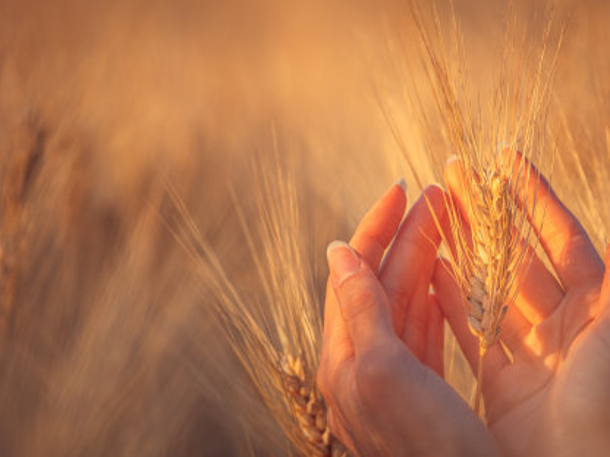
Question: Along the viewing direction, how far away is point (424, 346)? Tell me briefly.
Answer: Around 0.42 meters.

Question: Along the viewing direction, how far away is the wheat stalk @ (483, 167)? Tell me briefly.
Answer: Around 0.32 meters.

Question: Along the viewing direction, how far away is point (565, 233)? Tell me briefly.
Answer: Around 0.38 meters.

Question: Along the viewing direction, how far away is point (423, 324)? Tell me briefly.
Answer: Around 0.42 meters.

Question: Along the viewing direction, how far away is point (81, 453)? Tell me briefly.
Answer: Around 0.38 meters.

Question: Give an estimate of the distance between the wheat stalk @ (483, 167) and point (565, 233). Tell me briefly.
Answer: Straight line: 0.09 meters.

